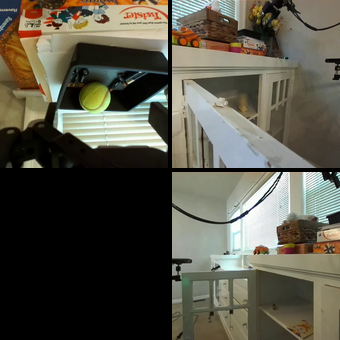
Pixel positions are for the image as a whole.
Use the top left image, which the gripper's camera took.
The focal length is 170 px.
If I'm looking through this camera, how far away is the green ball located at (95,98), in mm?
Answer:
324
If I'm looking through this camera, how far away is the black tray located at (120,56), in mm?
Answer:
248
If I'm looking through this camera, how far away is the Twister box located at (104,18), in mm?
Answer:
263
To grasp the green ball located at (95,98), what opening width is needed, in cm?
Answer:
6.3
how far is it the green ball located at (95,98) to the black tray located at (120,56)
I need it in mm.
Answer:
104
